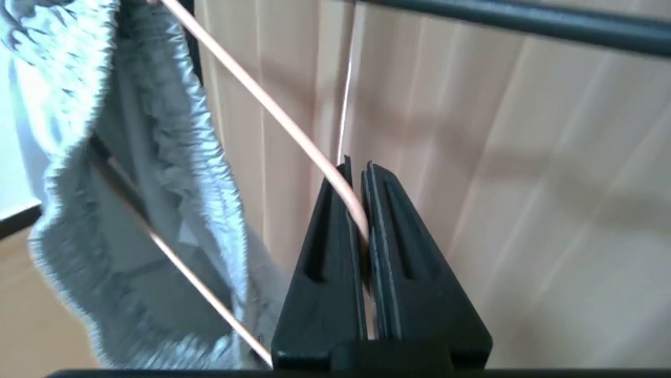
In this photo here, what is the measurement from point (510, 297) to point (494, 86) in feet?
1.429

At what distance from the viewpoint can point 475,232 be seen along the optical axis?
0.619m

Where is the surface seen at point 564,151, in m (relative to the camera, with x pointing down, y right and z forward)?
(-0.051, 0.321, 0.469)

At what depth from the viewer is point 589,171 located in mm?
470

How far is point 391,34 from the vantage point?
0.477 meters

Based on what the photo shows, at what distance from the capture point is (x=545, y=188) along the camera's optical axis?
0.512 metres

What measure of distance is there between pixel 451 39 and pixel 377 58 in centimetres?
10.7

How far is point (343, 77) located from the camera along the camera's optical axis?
55.4 cm

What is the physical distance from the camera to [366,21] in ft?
1.585

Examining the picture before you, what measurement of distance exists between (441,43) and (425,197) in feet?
0.888

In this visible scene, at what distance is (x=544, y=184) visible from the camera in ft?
1.671

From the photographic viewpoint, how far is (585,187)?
0.486 metres

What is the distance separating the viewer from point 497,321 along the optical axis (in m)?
0.737

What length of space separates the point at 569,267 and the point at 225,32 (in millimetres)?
726

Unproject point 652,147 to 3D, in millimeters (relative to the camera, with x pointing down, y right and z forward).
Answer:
(-51, 399, 420)

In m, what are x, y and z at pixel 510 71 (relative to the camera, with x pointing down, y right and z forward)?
(-0.152, 0.230, 0.441)

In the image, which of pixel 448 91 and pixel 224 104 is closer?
pixel 448 91

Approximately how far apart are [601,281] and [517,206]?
198 millimetres

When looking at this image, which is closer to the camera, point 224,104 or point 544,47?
point 544,47

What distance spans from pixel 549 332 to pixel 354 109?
596 millimetres

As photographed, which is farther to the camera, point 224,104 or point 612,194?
point 224,104
